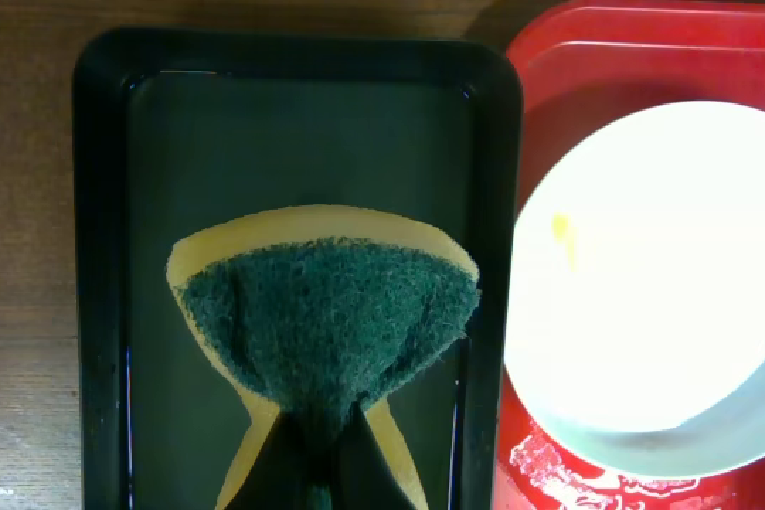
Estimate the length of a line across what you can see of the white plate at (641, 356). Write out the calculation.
Real size ≈ 18.5 cm
Edges: (641, 111), (641, 475)
Apparent size = 475 - 111 = 364 px
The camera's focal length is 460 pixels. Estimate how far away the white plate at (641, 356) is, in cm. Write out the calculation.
Distance from the camera = focal length * real size / apparent size = 460 * 18.5 / 364 = 23.4 cm
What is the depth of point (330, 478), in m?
0.064
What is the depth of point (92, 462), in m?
0.208
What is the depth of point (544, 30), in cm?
22.0
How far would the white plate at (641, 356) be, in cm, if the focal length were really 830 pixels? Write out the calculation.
Distance from the camera = focal length * real size / apparent size = 830 * 18.5 / 364 = 42.2 cm
